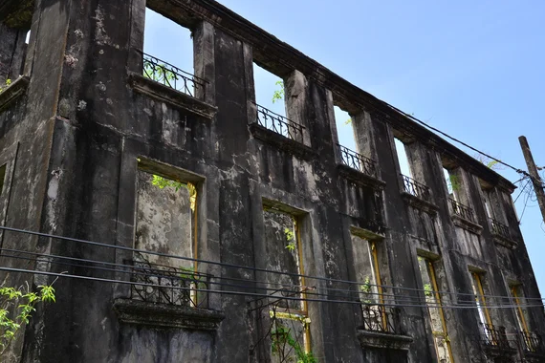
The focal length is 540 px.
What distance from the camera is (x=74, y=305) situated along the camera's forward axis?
6.38 m

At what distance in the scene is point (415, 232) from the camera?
12531mm

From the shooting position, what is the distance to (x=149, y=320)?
22.7 ft

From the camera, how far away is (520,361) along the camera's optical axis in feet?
44.8

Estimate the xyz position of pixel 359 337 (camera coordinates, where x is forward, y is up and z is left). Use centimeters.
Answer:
(962, -278, -156)

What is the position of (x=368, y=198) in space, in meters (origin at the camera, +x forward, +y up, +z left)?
(11.67, -0.36, -2.08)

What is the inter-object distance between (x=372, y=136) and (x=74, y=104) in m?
7.52

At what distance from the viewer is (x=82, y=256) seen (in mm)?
6717

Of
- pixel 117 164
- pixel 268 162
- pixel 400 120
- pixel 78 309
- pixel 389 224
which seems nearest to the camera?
pixel 78 309

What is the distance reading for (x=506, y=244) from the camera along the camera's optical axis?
1633 centimetres

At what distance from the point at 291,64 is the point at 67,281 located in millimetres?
7064

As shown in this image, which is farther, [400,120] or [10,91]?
[400,120]

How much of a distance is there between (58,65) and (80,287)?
3218 mm

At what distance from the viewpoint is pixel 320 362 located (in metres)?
8.87

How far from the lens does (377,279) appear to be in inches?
445

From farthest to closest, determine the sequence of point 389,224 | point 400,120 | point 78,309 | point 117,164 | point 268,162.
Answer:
point 400,120 → point 389,224 → point 268,162 → point 117,164 → point 78,309

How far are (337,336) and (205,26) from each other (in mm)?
6097

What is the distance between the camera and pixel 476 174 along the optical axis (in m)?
16.8

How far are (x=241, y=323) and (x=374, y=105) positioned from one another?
24.2 ft

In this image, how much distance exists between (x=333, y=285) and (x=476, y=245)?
263 inches

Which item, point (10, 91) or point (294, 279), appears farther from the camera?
point (294, 279)

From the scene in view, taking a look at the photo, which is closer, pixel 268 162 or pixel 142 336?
pixel 142 336

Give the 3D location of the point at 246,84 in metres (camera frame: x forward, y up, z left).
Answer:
(10.33, 1.85, 0.50)
